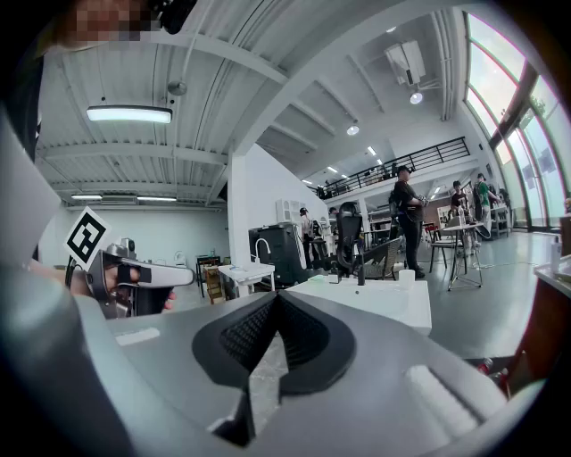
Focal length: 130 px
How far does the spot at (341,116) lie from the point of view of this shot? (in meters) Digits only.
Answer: 4.743
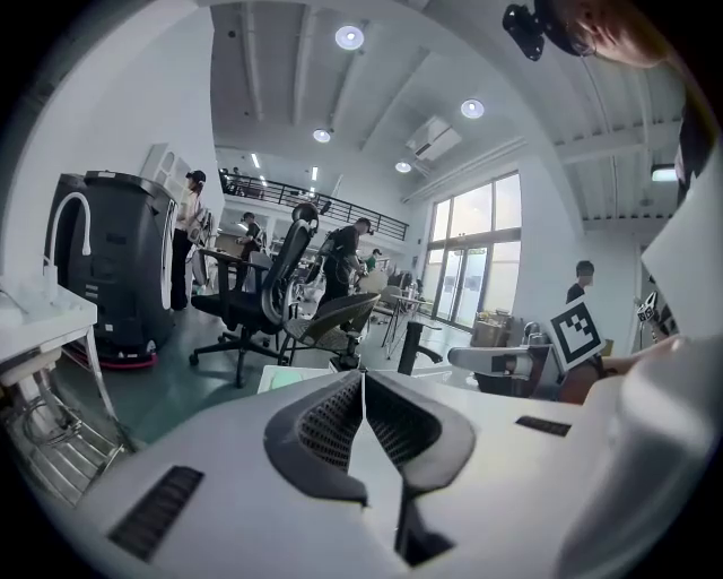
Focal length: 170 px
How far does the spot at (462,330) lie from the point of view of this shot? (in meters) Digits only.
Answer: 4.113
